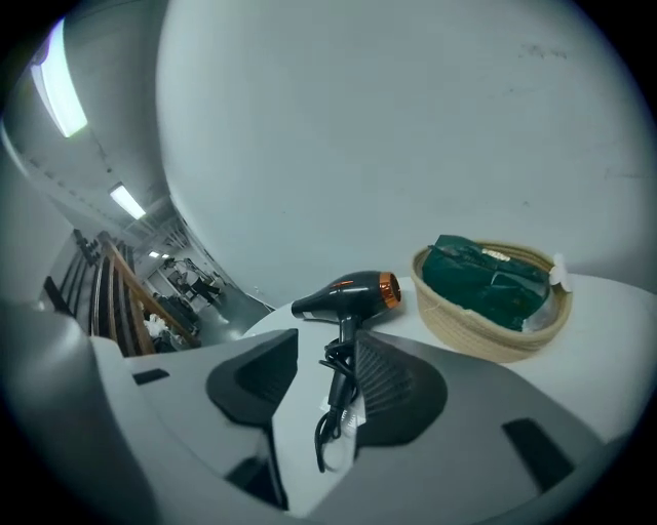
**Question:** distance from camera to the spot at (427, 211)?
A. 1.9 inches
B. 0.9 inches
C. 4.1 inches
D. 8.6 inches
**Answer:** D

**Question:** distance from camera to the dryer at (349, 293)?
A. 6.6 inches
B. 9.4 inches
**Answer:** B

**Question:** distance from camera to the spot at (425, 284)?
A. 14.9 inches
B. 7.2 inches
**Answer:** B

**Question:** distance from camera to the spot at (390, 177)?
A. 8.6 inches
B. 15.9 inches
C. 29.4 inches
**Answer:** A

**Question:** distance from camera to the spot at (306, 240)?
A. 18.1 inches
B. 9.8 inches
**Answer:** A

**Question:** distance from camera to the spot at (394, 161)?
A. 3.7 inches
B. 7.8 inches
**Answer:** B

